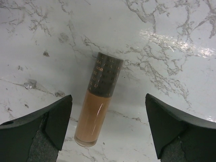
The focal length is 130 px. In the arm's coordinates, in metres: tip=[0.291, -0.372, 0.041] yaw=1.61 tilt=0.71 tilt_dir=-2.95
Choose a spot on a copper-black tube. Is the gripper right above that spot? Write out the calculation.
Copper-black tube: pixel (97, 108)
Going straight down, the gripper lands at: (108, 97)
Error right in the image ≈ -0.012 m
Error up in the image ≈ -0.012 m
Image right, in the arm's axes = (cos(yaw), sin(yaw)) = (cos(1.61), sin(1.61)) = (-0.039, 0.999)
Image up, in the arm's axes = (-sin(yaw), cos(yaw)) = (-0.999, -0.039)
Move = error right × image right + error up × image up = -0.012 × (-0.039, 0.999) + (-0.012) × (-0.999, -0.039) = (0.012, -0.012) m
New position = tip + move = (0.291, -0.372) + (0.012, -0.012) = (0.303, -0.384) m
Length of the move = √(0.012² + (-0.012)²) = 0.017 m
Lined up (within 0.02 m)? 0.017 < 0.02, so yes
